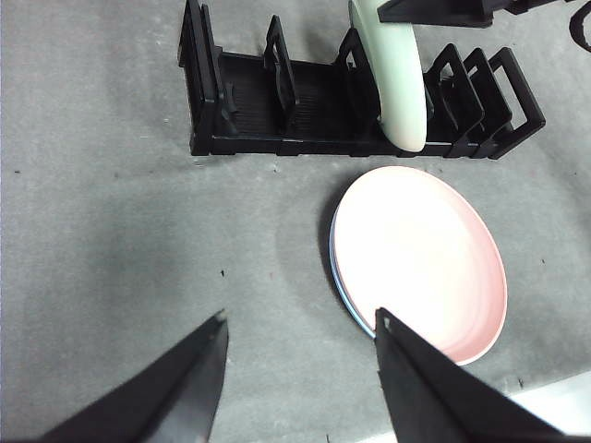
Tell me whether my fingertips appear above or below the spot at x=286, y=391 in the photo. Above
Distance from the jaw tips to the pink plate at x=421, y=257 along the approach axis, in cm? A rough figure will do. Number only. 30
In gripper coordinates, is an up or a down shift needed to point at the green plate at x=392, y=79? up
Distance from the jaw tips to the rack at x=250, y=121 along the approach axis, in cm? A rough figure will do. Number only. 33
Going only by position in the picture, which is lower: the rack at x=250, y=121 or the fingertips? The fingertips
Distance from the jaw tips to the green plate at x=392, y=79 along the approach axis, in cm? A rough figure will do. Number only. 27
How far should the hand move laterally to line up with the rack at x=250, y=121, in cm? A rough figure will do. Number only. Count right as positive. -5
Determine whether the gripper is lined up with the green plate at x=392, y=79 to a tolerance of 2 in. No
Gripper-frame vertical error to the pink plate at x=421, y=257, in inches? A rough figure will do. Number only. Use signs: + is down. 5
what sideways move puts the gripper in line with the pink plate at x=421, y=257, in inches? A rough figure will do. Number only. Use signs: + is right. 5
